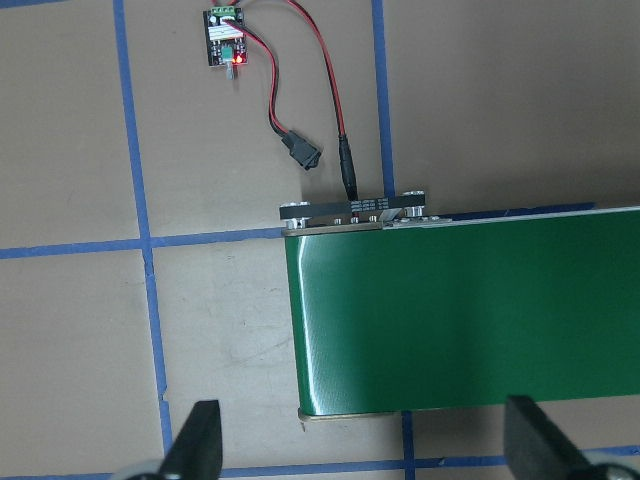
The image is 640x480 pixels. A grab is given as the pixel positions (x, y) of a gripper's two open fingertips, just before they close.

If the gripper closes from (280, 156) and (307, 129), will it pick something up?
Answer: Yes

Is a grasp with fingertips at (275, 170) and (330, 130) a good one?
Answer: Yes

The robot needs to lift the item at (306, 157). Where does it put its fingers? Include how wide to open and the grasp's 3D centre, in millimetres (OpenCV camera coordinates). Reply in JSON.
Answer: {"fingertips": [[285, 166], [317, 133]], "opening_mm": 42, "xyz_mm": [-20, -85, 430]}

